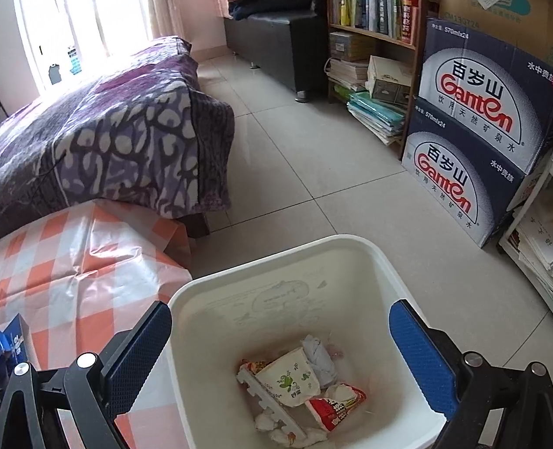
Is the point at (385, 208) farther from the camera than the point at (452, 284), or is it the other way around? -> point at (385, 208)
Camera-to-point at (84, 344) range, in centimeters? A rough figure will do. Leave out the unit. -> 21
Determine the distance from the point at (191, 266) to the purple patterned cover located at (85, 141). In centimeters, please. A rough figure will do. Leave out the unit. If it isn't there, say "missing". -> 35
distance camera the red wrapper
In centimeters, please. A rough figure will do. Leave out the unit. If it isn't there, say "missing". -> 32
